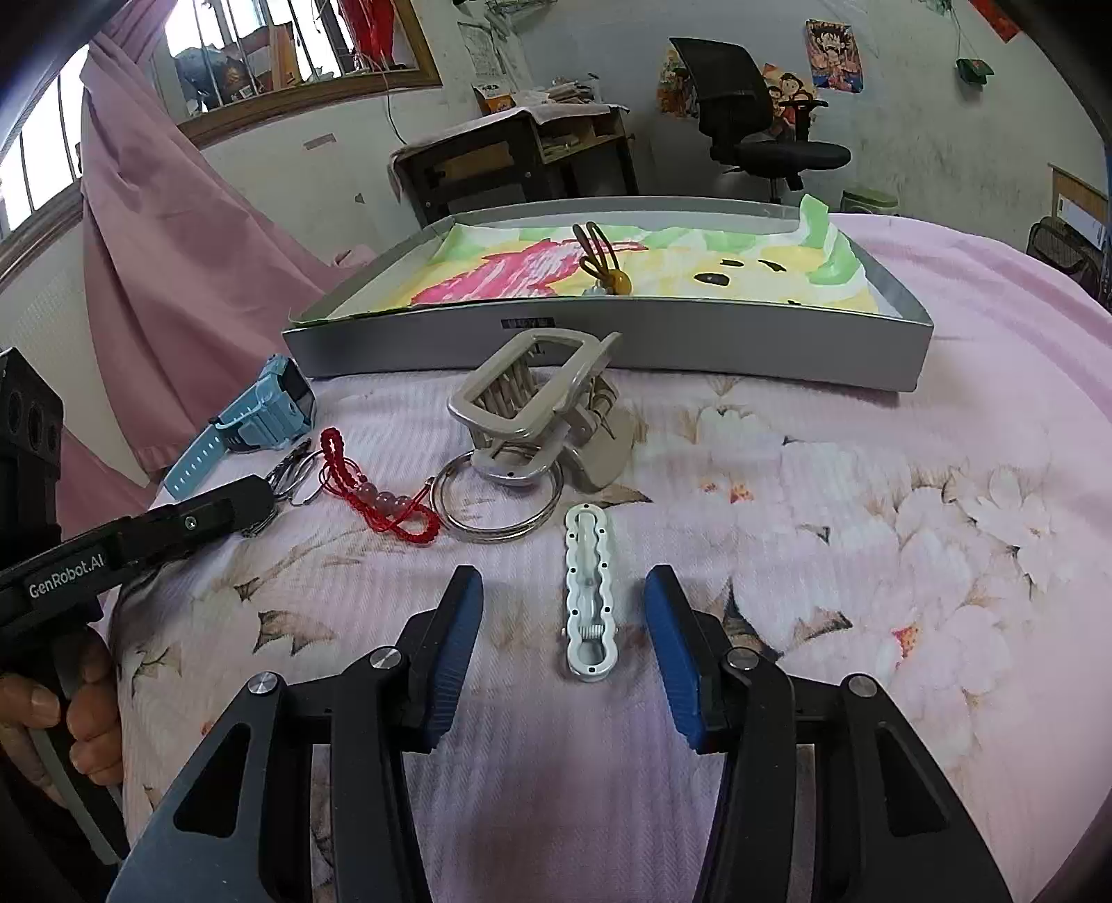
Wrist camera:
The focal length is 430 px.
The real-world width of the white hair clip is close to 1.2cm.
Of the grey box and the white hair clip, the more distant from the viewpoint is the grey box.
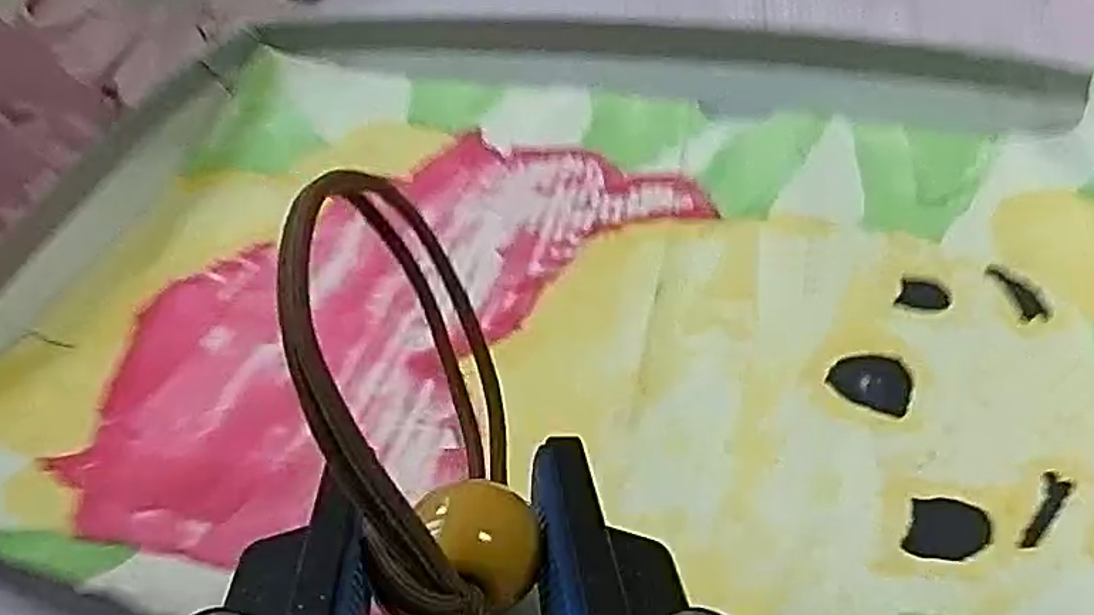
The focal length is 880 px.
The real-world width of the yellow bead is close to 1.2cm.
